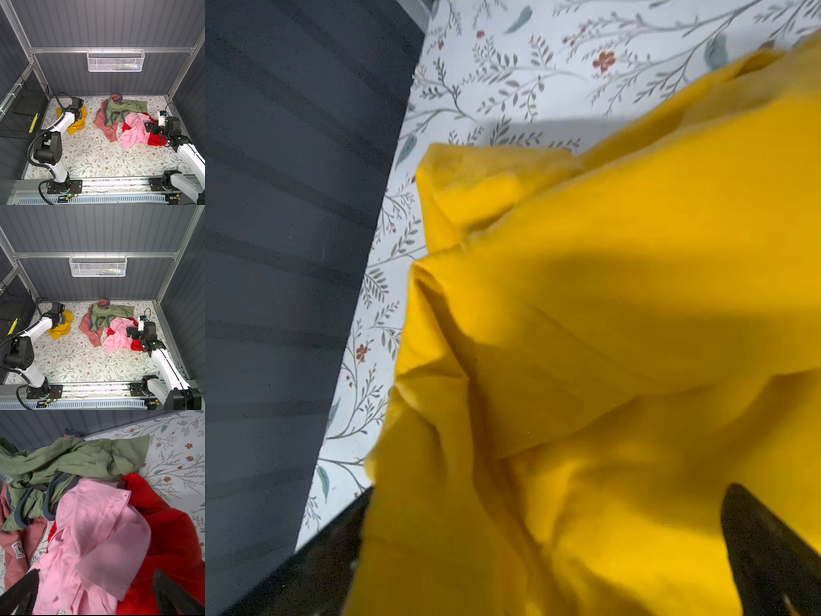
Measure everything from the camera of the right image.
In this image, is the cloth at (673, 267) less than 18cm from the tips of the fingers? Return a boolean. True
